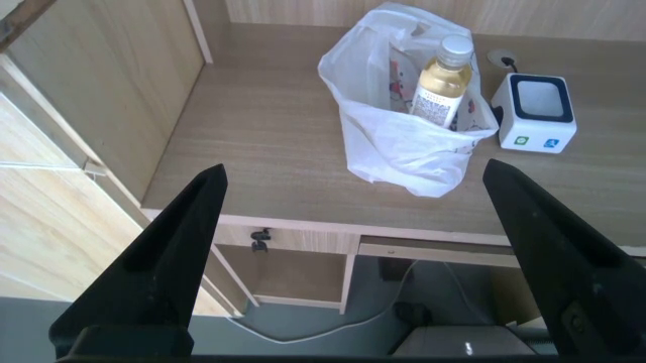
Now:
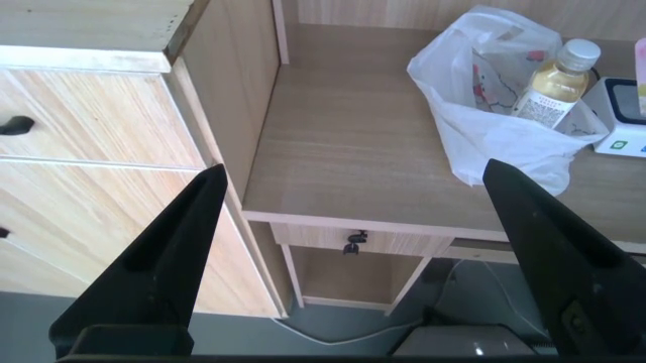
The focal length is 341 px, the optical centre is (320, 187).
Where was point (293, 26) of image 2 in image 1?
[222, 25]
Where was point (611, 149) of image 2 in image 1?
[515, 145]
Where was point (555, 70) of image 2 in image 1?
[437, 65]
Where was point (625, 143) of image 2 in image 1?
[527, 139]
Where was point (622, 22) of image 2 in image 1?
[544, 20]
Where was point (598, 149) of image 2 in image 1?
[503, 145]
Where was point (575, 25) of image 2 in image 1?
[501, 22]
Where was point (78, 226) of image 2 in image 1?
out of view
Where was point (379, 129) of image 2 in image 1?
[290, 127]
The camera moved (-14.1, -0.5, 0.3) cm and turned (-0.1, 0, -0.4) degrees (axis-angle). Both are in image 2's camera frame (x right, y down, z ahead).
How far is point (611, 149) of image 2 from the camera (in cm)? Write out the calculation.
In image 1: (515, 145)
Lens distortion: small
Without the rotation = (515, 145) rotated by (0.1, 0, 0.4) degrees = (515, 146)
Disparity in x = 515 - 611 = -96 px
Pixels from centre = 515 - 320 = 195 px
Depth = (focal length * move right - pixels from centre * move ahead) / disparity = (341 * (-14.1) - 195 * 0.3) / (-96) = (-4808.1 - 58.5) / (-96) = -4866.6 / (-96) = 50.7 cm
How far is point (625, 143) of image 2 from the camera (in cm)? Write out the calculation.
In image 1: (527, 139)
Lens distortion: small
Without the rotation = (527, 139) rotated by (0.1, 0, 0.4) degrees = (527, 140)
Disparity in x = 527 - 625 = -98 px
Pixels from centre = 527 - 320 = 207 px
Depth = (focal length * move right - pixels from centre * move ahead) / disparity = (341 * (-14.1) - 207 * 0.3) / (-98) = (-4808.1 - 62.1) / (-98) = -4870.2 / (-98) = 49.7 cm
